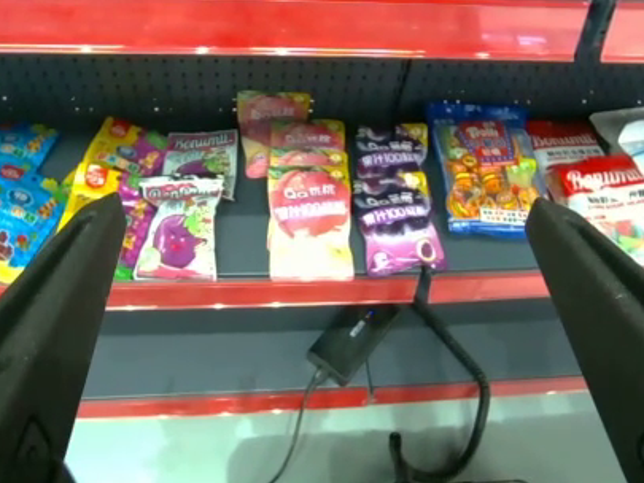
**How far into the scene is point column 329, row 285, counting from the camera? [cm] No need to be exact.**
70 cm

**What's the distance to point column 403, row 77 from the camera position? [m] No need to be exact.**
0.80 m

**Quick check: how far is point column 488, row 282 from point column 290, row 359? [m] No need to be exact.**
0.46 m

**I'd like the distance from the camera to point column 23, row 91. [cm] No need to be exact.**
74 cm

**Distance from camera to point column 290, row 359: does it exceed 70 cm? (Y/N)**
Y

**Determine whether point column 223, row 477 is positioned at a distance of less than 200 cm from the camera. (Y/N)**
Y

